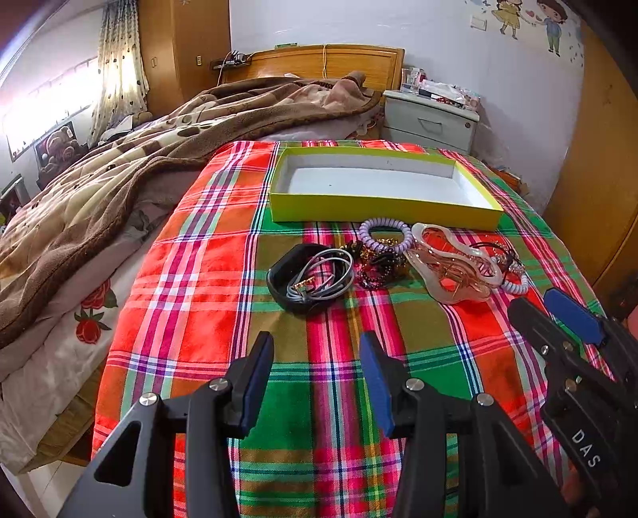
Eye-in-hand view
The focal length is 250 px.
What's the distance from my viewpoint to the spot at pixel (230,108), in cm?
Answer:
85.2 centimeters.
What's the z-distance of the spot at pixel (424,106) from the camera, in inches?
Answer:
Depth: 28.4 inches.
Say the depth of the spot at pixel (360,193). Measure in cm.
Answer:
It's roughly 28.9 centimeters from the lens.
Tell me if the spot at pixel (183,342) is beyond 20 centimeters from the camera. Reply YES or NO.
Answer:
NO
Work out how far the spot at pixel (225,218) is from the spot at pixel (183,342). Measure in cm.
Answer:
It's about 15.0 centimeters.
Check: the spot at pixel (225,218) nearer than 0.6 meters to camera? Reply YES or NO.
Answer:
YES
